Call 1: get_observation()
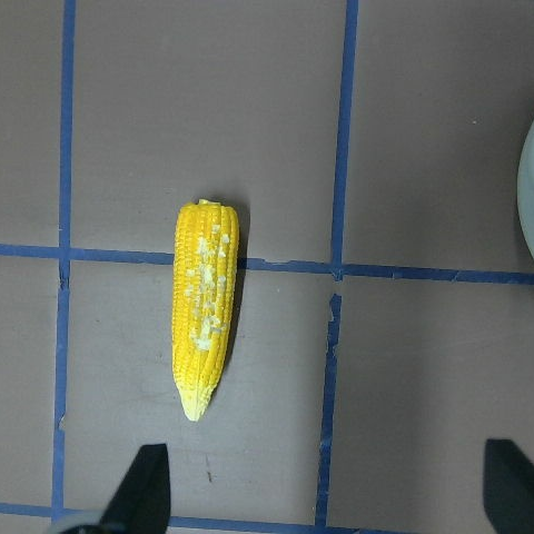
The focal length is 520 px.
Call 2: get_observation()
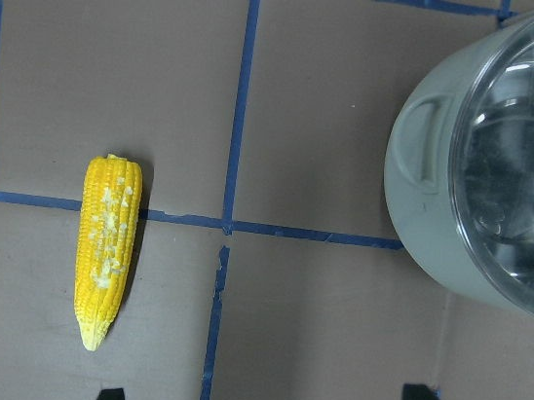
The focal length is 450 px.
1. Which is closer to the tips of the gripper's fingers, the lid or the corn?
corn
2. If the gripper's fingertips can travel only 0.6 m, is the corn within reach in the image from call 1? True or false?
True
